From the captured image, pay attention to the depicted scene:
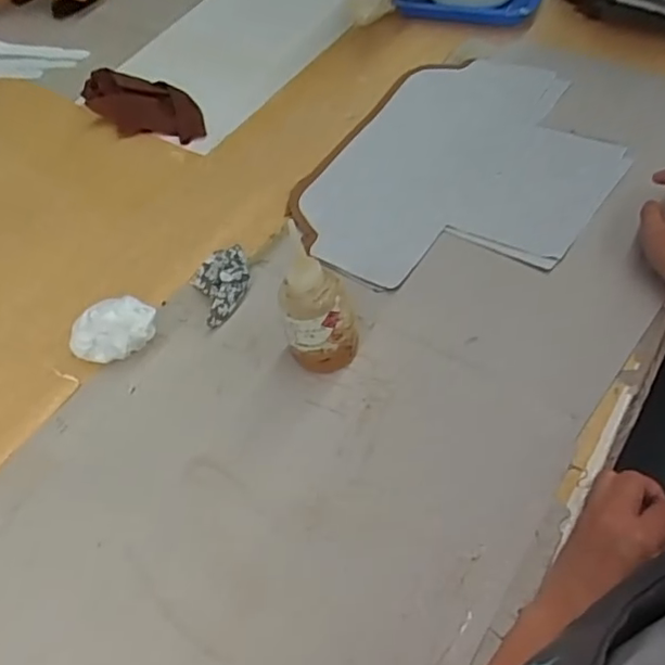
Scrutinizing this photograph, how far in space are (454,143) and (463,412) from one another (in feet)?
1.127

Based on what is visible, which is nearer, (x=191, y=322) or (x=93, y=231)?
(x=191, y=322)

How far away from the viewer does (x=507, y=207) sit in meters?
0.678

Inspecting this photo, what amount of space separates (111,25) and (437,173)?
2.166 feet

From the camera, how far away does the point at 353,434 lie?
55.0cm

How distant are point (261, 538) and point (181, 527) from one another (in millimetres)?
70

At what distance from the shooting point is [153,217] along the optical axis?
2.476 ft

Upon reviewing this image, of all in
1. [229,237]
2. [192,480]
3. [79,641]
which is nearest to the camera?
[79,641]

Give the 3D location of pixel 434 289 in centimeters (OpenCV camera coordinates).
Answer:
(10.2, -4.3, 62.6)

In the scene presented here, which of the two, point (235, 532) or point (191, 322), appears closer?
point (235, 532)

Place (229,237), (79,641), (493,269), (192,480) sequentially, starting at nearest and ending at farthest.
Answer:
(79,641) → (192,480) → (493,269) → (229,237)

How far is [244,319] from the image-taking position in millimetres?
645

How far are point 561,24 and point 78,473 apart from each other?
2.632 ft

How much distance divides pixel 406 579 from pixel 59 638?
0.271 m

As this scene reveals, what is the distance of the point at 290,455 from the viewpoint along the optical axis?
1.808 feet

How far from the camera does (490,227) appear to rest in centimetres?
66.1

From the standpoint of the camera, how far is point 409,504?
509 millimetres

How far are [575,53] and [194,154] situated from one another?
0.500m

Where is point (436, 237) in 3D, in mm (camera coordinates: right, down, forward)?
(110, -101, 664)

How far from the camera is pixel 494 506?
0.498m

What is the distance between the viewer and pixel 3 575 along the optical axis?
51.8cm

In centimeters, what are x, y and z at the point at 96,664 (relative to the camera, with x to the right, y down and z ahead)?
(-17.7, 24.9, 47.1)

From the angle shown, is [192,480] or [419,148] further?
[419,148]
